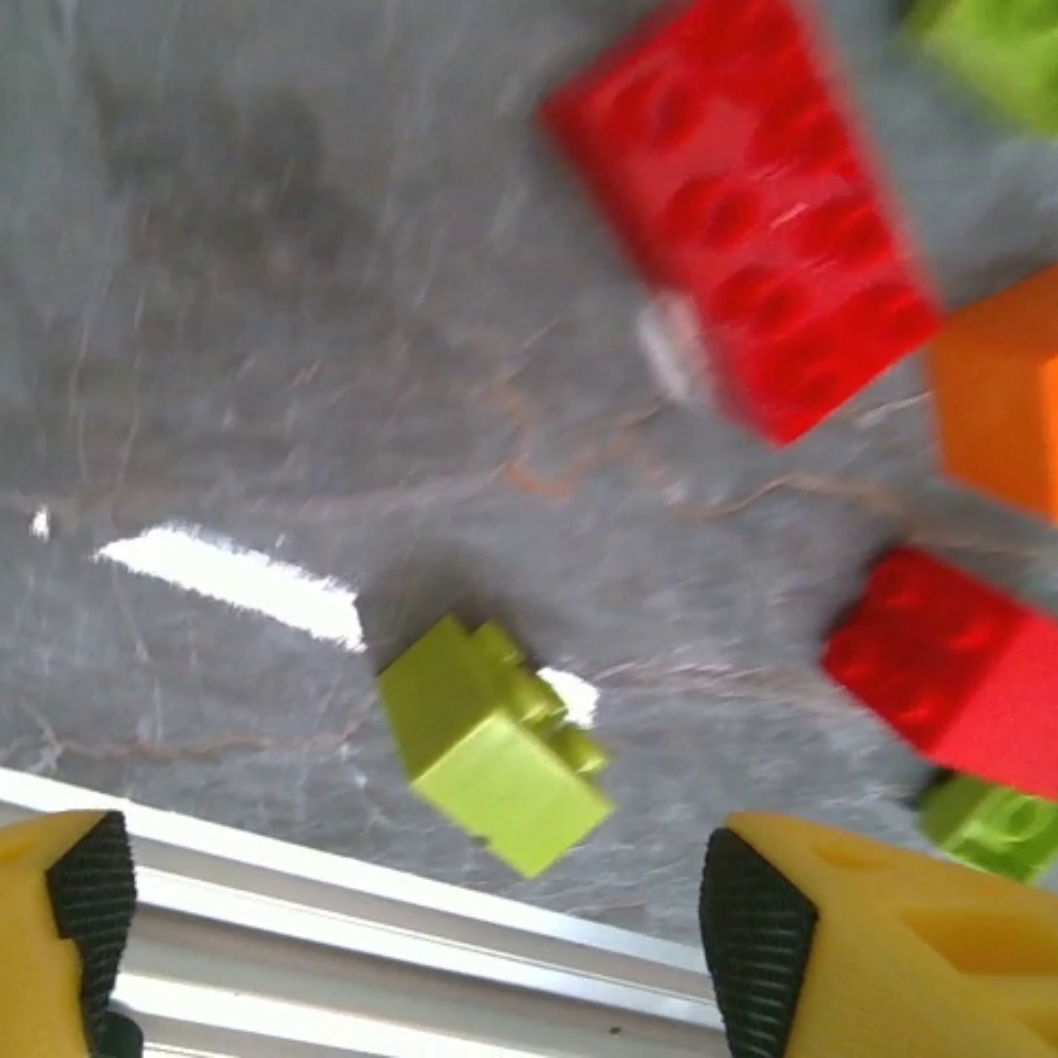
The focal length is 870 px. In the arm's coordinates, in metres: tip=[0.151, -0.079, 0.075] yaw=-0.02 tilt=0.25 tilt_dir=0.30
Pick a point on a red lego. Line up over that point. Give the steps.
Red lego: pixel (713, 144)
Spot straight below the gripper: (330, 597)
Gap right in the image: about 0.054 m
Gap up in the image: about 0.072 m
Image right, in the arm's axes = (cos(yaw), sin(yaw)) = (cos(-0.02), sin(-0.02)) = (1.000, -0.020)
Image up, in the arm's axes = (-sin(yaw), cos(yaw)) = (0.020, 1.000)
Move = gap right * image right + gap up * image up = 0.054 * (1.000, -0.020) + 0.072 * (0.020, 1.000) = (0.055, 0.071) m
Target = tip + move = (0.151, -0.079) + (0.055, 0.071) = (0.206, -0.008) m
Distance to move = sqrt(0.055^2 + 0.071^2) = 0.090 m
Lined up before the move (within 0.02 m)? 0.090 >= 0.02, so no
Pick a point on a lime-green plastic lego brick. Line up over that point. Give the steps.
Lime-green plastic lego brick: pixel (1041, 56)
Spot straight below the gripper: (330, 597)
Gap right in the image: about 0.113 m
Gap up in the image: about 0.084 m
Image right, in the arm's axes = (cos(yaw), sin(yaw)) = (cos(-0.02), sin(-0.02)) = (1.000, -0.020)
Image up, in the arm's axes = (-sin(yaw), cos(yaw)) = (0.020, 1.000)
Move = gap right * image right + gap up * image up = 0.113 * (1.000, -0.020) + 0.084 * (0.020, 1.000) = (0.115, 0.082) m
Target = tip + move = (0.151, -0.079) + (0.115, 0.082) = (0.266, 0.003) m
Distance to move = sqrt(0.115^2 + 0.082^2) = 0.141 m
Lined up before the move (within 0.02 m)? 0.141 >= 0.02, so no
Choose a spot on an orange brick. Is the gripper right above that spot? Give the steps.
Orange brick: pixel (1026, 362)
Spot straight below the gripper: (330, 597)
Gap right in the image: about 0.109 m
Gap up in the image: about 0.039 m
Image right, in the arm's axes = (cos(yaw), sin(yaw)) = (cos(-0.02), sin(-0.02)) = (1.000, -0.020)
Image up, in the arm's axes = (-sin(yaw), cos(yaw)) = (0.020, 1.000)
Move = gap right * image right + gap up * image up = 0.109 * (1.000, -0.020) + 0.039 * (0.020, 1.000) = (0.110, 0.037) m
Target = tip + move = (0.151, -0.079) + (0.110, 0.037) = (0.261, -0.042) m
Distance to move = sqrt(0.110^2 + 0.037^2) = 0.116 m
Lined up (within 0.02 m)? 0.116 >= 0.02, so no
